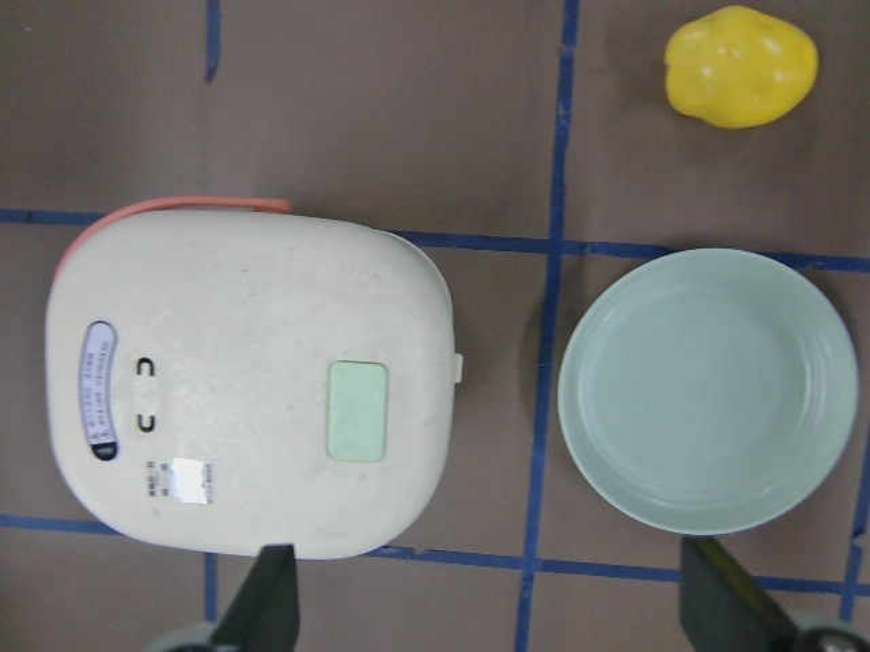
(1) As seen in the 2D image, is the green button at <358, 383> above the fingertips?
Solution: Yes
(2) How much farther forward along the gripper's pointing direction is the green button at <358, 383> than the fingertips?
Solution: Around 11.7 cm
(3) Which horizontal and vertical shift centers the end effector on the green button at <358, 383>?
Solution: Left 4.7 cm; up 2.3 cm
